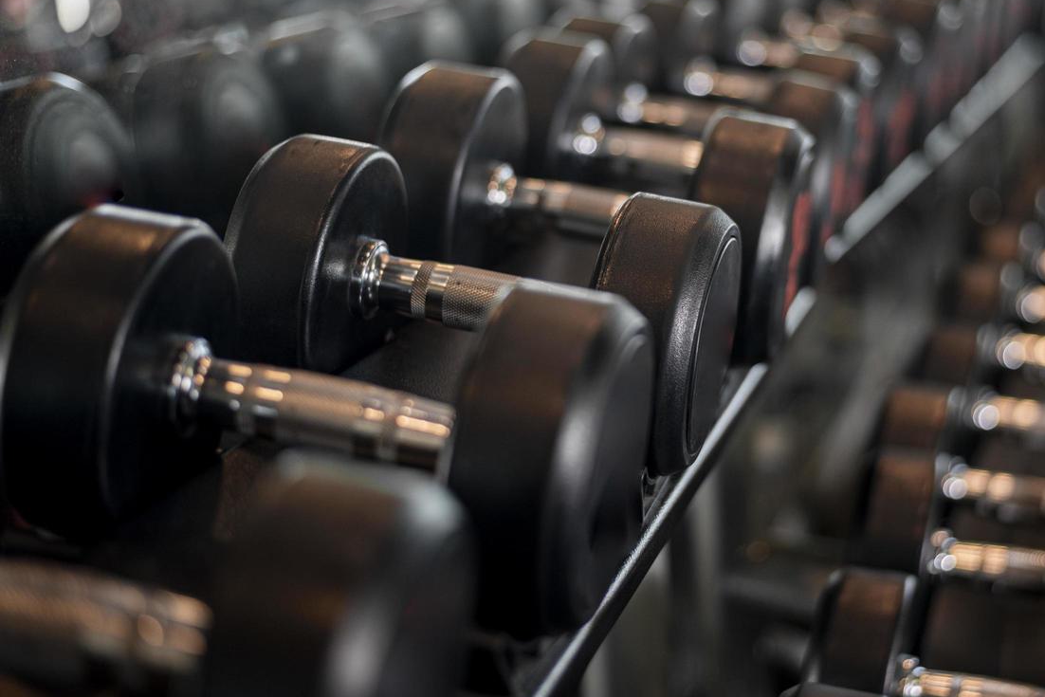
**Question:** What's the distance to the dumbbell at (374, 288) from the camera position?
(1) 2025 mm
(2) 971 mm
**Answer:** 2

